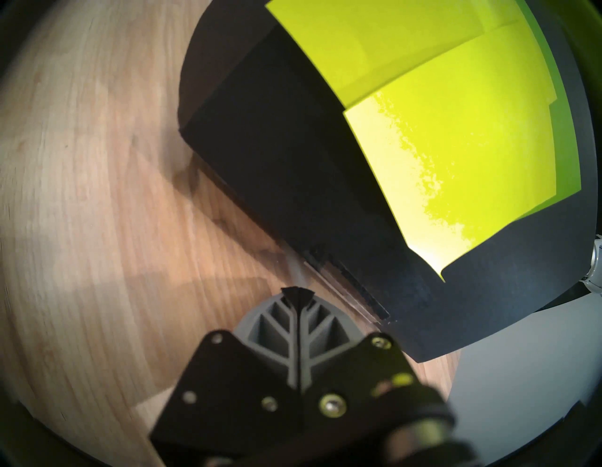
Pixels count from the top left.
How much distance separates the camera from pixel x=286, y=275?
14.0 cm
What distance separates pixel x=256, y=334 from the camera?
8.7 cm
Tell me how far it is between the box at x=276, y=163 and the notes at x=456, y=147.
6.0 cm
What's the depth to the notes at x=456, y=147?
6.7 cm
